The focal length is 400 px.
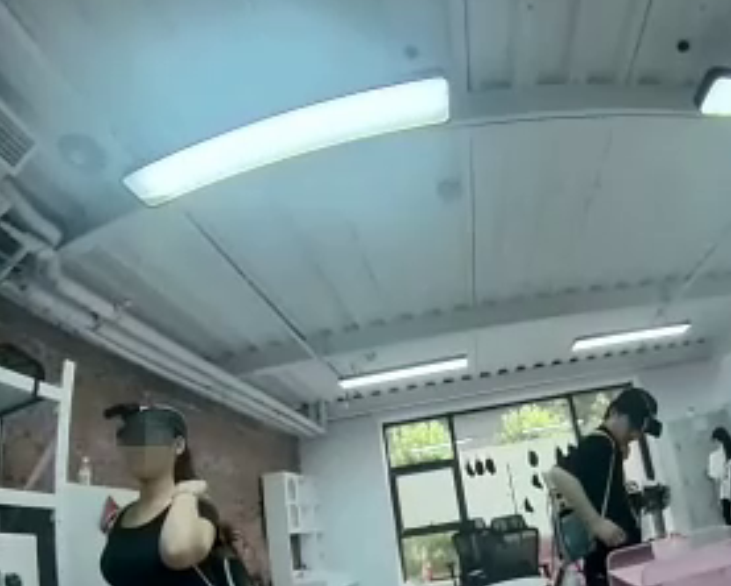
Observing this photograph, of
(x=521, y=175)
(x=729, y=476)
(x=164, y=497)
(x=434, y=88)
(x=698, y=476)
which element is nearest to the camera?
(x=164, y=497)

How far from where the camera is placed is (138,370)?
2.872 m

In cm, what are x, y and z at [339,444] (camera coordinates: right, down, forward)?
(-38.3, 187.5, 484.8)

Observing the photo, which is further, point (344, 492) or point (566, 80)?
point (344, 492)

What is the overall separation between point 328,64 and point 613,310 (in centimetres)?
280.6

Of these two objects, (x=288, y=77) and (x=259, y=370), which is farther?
(x=259, y=370)

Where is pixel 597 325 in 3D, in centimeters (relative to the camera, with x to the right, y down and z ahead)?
(236.7, 23.1, 371.9)

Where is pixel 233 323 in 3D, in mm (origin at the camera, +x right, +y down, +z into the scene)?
(-1059, 213, 3286)

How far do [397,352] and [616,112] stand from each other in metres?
3.022

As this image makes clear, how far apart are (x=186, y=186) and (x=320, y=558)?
166.57 inches

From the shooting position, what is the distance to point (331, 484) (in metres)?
4.605

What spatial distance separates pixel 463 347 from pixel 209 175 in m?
3.101

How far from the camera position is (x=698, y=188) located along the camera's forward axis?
81.69 inches

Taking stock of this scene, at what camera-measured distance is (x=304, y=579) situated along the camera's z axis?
132.89 inches

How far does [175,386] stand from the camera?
3.232 m

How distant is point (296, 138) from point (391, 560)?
14.491 ft

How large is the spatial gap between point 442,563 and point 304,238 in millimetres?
3860

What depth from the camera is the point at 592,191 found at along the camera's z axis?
219.7cm

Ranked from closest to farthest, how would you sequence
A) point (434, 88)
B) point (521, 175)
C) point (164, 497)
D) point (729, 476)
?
point (164, 497) → point (434, 88) → point (521, 175) → point (729, 476)

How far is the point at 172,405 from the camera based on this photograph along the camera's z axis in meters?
3.120

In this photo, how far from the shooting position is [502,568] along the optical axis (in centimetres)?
264.9

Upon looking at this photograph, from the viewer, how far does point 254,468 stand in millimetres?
3942

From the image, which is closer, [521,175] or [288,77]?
[288,77]
